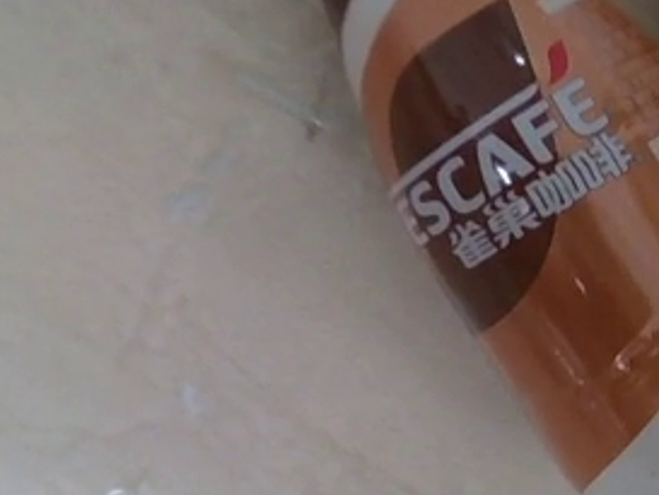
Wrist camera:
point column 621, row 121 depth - 16.1 centimeters.
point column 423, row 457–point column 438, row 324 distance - 3.1 centimeters.
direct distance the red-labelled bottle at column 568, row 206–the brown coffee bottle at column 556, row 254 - 0.8 centimeters.
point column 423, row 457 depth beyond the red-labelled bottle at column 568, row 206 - 5.7 centimeters.
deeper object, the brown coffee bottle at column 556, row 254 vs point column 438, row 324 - Point column 438, row 324.
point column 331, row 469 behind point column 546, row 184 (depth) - 5.4 centimeters.
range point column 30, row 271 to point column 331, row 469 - 8.2 centimeters.
